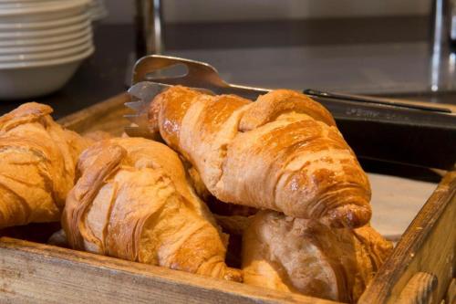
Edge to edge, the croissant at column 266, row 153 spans 67 mm.
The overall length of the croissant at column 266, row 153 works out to 129 mm.
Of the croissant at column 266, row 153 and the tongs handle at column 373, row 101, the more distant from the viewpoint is the tongs handle.
